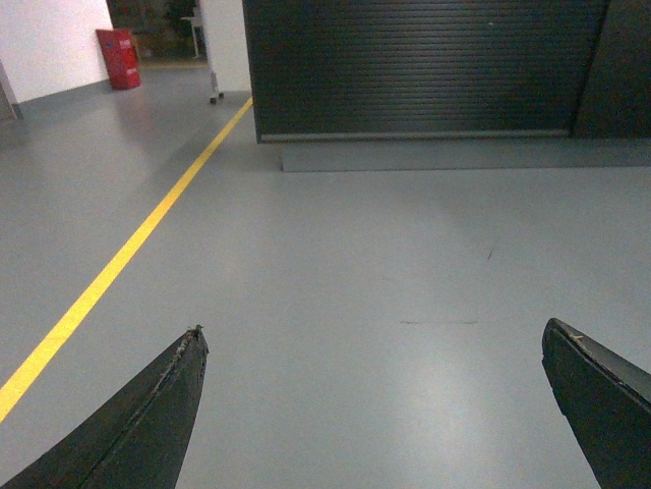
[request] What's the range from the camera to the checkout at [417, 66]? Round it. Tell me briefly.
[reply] The depth at the checkout at [417, 66] is 1.5 m.
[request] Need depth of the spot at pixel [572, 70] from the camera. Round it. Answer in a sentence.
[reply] From where the picture was taken, the spot at pixel [572, 70] is about 1.6 m away.
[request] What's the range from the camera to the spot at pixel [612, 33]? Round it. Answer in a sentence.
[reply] Relative to the camera, the spot at pixel [612, 33] sits at a depth of 1.5 m.
